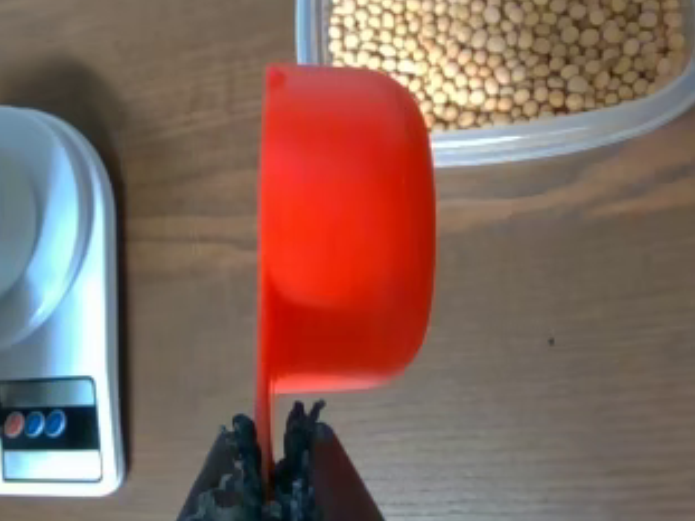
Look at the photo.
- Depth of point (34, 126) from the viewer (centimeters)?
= 38.5
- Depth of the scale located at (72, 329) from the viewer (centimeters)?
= 37.7
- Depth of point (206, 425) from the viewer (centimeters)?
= 37.4
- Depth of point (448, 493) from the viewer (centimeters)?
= 33.9
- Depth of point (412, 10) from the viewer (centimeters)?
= 31.6
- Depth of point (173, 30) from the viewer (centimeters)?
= 41.4
